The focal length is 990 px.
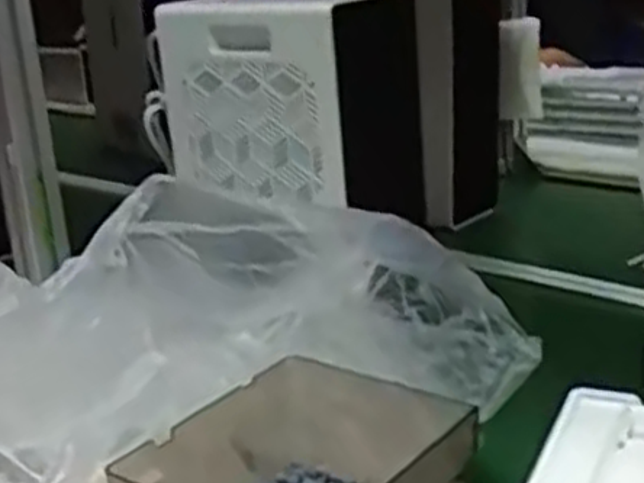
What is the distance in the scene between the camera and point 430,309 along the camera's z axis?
682 millimetres

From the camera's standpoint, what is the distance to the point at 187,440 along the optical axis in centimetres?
62.2

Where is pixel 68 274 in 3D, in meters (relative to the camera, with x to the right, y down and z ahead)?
(-0.144, 0.019, 0.570)

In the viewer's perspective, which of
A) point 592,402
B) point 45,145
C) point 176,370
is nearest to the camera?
point 592,402

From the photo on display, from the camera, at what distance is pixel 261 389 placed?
0.666 m

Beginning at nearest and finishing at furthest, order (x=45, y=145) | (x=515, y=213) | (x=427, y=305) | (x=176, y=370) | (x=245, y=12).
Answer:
(x=176, y=370)
(x=427, y=305)
(x=245, y=12)
(x=45, y=145)
(x=515, y=213)

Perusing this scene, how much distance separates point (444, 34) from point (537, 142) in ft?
1.537

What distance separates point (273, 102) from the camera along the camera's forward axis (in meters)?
0.944

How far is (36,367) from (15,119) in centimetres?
46.4

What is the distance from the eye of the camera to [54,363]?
2.117ft

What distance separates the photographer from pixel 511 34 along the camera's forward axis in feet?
5.097

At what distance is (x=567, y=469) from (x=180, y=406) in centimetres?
25.7

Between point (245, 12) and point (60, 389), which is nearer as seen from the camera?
point (60, 389)

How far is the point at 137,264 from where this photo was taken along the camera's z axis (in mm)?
644

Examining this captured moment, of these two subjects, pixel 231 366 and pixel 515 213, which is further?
pixel 515 213

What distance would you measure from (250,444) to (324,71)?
1.213 feet

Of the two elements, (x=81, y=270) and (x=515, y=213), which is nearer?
(x=81, y=270)

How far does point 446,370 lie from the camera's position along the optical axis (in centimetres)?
69.3

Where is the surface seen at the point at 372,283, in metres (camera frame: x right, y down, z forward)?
(0.034, 0.029, 0.669)

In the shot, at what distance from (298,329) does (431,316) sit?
9.6 centimetres

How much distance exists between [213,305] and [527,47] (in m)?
1.096

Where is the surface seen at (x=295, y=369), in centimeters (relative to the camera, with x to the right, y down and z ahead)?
(-1.8, 8.5, 65.6)

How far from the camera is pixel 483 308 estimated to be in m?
0.686
